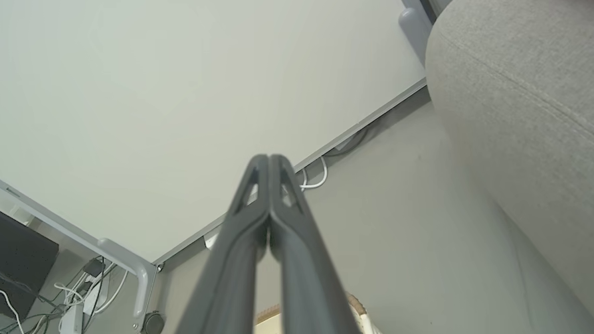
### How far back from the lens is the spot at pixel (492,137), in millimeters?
Around 305 mm

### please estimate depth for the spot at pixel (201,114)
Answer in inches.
Around 27.8 in

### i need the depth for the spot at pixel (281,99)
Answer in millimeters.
Around 717 mm

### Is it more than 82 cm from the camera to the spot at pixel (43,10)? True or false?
False

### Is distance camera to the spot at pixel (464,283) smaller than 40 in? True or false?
True

